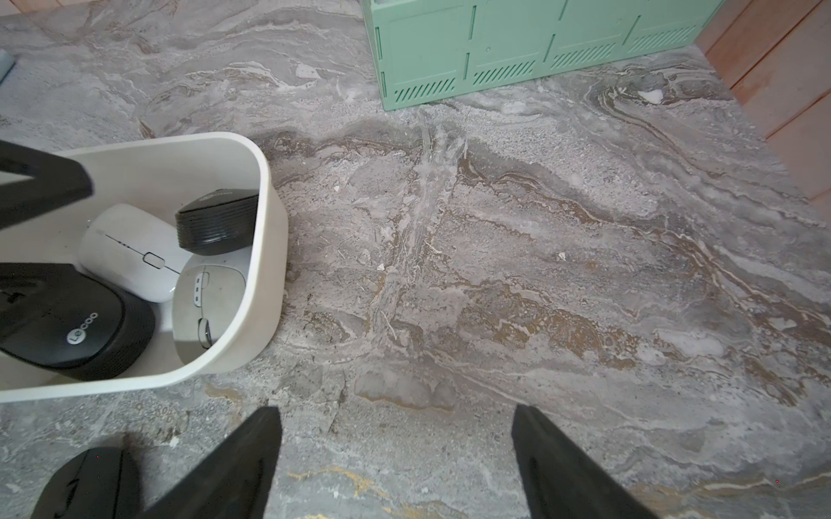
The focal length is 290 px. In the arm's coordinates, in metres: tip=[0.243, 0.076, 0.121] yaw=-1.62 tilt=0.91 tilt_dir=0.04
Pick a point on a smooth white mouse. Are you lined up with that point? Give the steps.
Smooth white mouse: pixel (128, 251)
Where the gripper would land if it went straight down: (418, 412)
Error right in the picture: about -0.221 m
Error up in the picture: about 0.102 m
Picture right, in the arm's axes = (cos(yaw), sin(yaw)) = (cos(-1.62), sin(-1.62)) = (-0.049, -0.999)
Picture up, in the arm's axes = (-sin(yaw), cos(yaw)) = (0.999, -0.049)
Move = error right * picture right + error up * picture up = -0.221 * (-0.049, -0.999) + 0.102 * (0.999, -0.049) = (0.113, 0.216) m
New position = tip + move = (0.243, 0.076) + (0.113, 0.216) = (0.356, 0.292) m
Distance to move = sqrt(0.113^2 + 0.216^2) = 0.244 m
Lined up (within 0.02 m)? 0.244 >= 0.02, so no
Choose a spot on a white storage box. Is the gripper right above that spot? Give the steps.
White storage box: pixel (157, 174)
Where the gripper would land if it went straight down: (418, 412)
Error right in the picture: about -0.212 m
Error up in the picture: about 0.165 m
Picture right, in the arm's axes = (cos(yaw), sin(yaw)) = (cos(-1.62), sin(-1.62)) = (-0.049, -0.999)
Picture up, in the arm's axes = (-sin(yaw), cos(yaw)) = (0.999, -0.049)
Move = error right * picture right + error up * picture up = -0.212 * (-0.049, -0.999) + 0.165 * (0.999, -0.049) = (0.175, 0.204) m
New position = tip + move = (0.243, 0.076) + (0.175, 0.204) = (0.418, 0.280) m
Distance to move = sqrt(0.175^2 + 0.204^2) = 0.269 m
Lined up (within 0.02 m)? 0.269 >= 0.02, so no
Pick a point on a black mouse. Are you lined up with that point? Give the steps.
Black mouse: pixel (91, 489)
Where the gripper would land if it went straight down: (418, 412)
Error right in the picture: about -0.199 m
Error up in the picture: about -0.042 m
Picture right, in the arm's axes = (cos(yaw), sin(yaw)) = (cos(-1.62), sin(-1.62)) = (-0.049, -0.999)
Picture up, in the arm's axes = (-sin(yaw), cos(yaw)) = (0.999, -0.049)
Move = error right * picture right + error up * picture up = -0.199 * (-0.049, -0.999) + (-0.042) * (0.999, -0.049) = (-0.032, 0.201) m
New position = tip + move = (0.243, 0.076) + (-0.032, 0.201) = (0.211, 0.277) m
Distance to move = sqrt((-0.032)^2 + 0.201^2) = 0.204 m
Lined up (within 0.02 m)? 0.204 >= 0.02, so no
